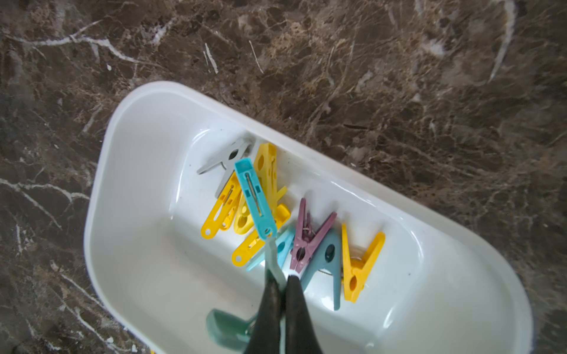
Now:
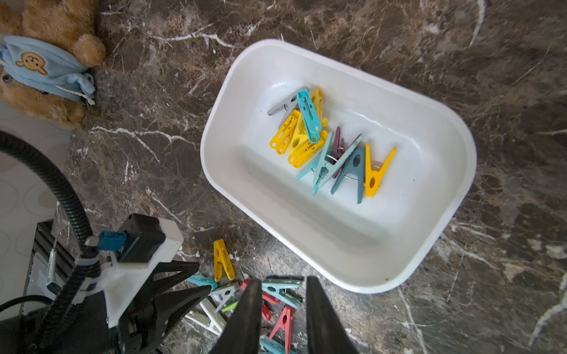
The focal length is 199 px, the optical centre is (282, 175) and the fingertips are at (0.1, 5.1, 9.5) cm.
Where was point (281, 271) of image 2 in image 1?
out of view
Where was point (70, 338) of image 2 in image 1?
out of view
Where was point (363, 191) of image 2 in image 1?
[341, 293]
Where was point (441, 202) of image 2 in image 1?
out of view
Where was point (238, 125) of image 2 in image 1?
[154, 191]
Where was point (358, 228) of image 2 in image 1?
[338, 332]
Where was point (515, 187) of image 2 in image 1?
[544, 288]
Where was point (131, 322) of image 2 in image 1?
out of view
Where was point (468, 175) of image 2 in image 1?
out of view
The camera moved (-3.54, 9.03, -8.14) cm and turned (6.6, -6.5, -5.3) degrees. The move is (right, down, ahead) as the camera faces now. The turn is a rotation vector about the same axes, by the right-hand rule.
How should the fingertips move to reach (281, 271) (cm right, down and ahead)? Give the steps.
In image 1: out of view, so can't triangulate
Depth by eye: about 26.8 cm
Right of the camera: about -0.1 cm
Down from the camera: about 12.1 cm
From the fingertips = (right, down, depth) - fingertips = (-0.1, 12.1, 26.8) - (0.1, 5.1, 9.5) = (-0.2, 7.0, 17.3) cm
Between the fingers? no
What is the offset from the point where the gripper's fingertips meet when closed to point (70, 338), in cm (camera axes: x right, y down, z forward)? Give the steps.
In image 1: out of view, so can't triangulate
Depth by eye: about 16.8 cm
Right of the camera: about -18.0 cm
Down from the camera: about 12.9 cm
From the fingertips = (right, down, depth) - fingertips = (-18.0, 12.9, 16.8) - (0.1, 5.1, 9.5) = (-18.1, 7.8, 7.3) cm
Between the fingers? no
